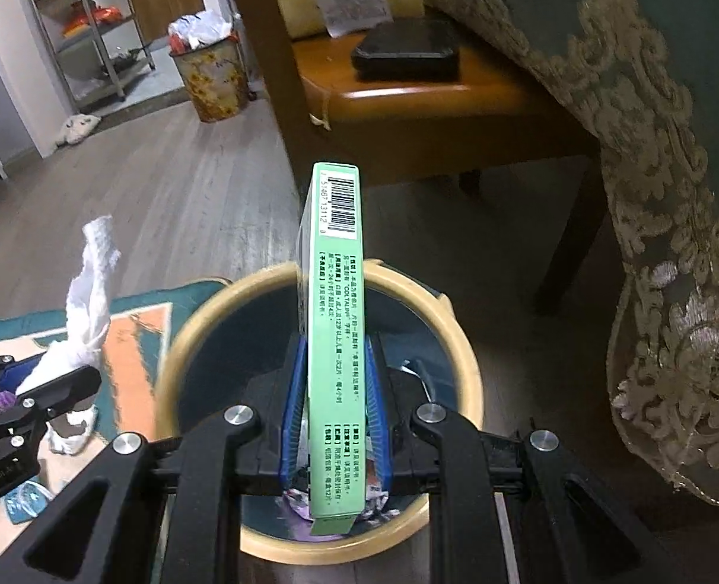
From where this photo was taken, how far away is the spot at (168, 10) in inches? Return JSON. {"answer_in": 81.3}
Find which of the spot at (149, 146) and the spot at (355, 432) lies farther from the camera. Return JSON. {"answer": "spot at (149, 146)"}
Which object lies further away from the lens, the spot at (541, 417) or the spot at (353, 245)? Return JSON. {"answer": "spot at (541, 417)"}
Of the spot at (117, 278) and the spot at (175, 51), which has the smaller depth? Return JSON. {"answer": "spot at (117, 278)"}
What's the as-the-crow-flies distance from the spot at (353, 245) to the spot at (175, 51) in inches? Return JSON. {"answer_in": 49.4}
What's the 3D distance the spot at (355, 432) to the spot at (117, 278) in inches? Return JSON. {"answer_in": 32.6}
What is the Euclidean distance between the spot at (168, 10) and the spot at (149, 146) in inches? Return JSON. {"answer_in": 87.6}
